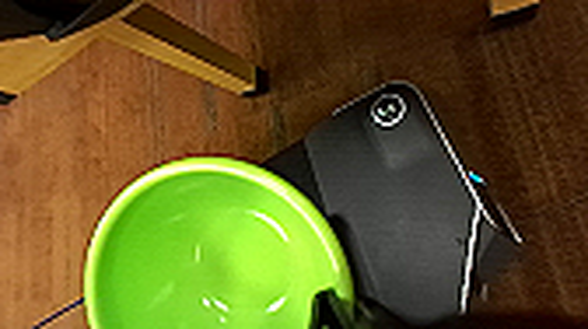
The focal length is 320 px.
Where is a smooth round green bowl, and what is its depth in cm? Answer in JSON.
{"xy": [215, 253], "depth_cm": 16.4}
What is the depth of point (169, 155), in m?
1.25
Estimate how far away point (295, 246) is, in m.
0.16
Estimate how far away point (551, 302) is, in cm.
61.0
